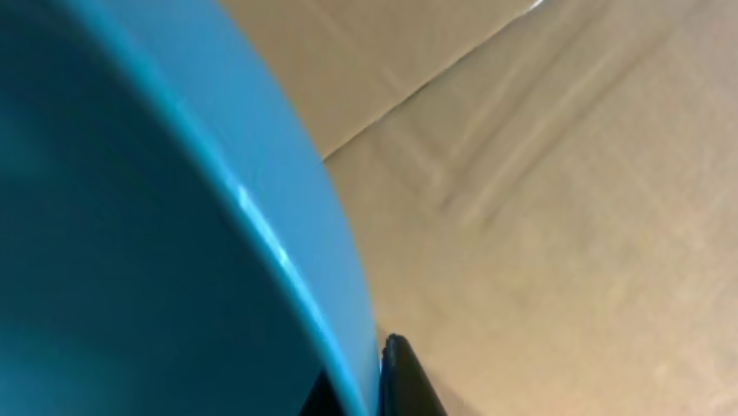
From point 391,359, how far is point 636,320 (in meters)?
0.362

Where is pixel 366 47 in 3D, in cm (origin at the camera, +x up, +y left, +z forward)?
(9.3, 0.1, 29.1)

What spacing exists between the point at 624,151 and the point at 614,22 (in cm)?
7.8

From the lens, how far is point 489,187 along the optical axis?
0.333 metres

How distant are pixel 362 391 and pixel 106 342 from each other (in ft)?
0.347

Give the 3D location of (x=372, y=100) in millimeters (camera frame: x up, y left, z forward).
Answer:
(67, -2, 310)

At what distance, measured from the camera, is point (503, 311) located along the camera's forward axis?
15.95 inches

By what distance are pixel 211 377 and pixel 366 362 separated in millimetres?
81

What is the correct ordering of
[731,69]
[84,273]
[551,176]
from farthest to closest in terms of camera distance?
[551,176] > [731,69] > [84,273]

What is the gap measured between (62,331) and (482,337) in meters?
0.350

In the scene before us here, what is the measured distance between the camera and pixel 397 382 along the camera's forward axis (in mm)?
76

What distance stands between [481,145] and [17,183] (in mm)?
250

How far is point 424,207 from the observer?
35.4 cm

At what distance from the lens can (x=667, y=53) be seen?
0.257m

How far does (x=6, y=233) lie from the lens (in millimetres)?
131

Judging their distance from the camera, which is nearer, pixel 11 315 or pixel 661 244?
pixel 11 315

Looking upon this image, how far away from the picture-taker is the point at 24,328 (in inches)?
5.65

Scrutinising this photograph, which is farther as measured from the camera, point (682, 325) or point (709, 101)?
point (682, 325)

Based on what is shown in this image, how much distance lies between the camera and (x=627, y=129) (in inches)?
11.31

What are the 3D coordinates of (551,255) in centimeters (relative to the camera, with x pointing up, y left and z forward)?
(-3.3, -12.9, 35.8)

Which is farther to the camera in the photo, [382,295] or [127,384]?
[382,295]

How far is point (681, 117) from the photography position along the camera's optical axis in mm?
276

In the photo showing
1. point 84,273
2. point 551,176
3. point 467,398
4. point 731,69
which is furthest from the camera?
point 467,398
